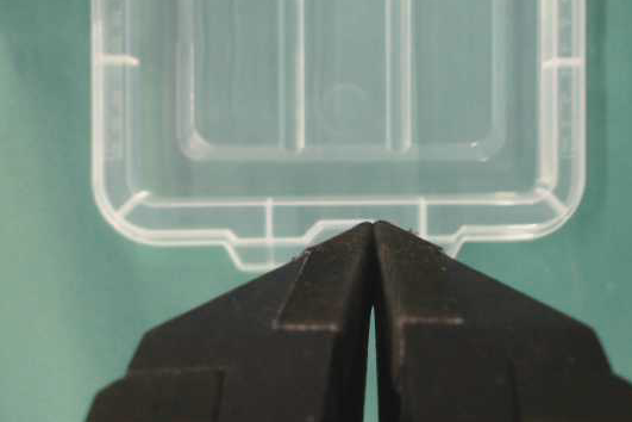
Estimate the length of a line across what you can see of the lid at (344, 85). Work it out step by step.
Physical span ≈ 19.5 cm
Edge pixels: (93, 85), (583, 85)
Span in pixels = 583 − 93 = 490 px
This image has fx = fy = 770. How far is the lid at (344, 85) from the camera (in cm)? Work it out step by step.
Distance from the camera = focal length × physical span ÷ span in pixels = 770 × 19.5 ÷ 490 = 30.6 cm
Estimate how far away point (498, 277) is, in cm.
31.9
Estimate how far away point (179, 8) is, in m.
0.303
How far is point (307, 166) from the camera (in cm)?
30.9
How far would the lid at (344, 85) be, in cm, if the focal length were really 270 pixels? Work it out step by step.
Distance from the camera = focal length × physical span ÷ span in pixels = 270 × 19.5 ÷ 490 = 10.7 cm
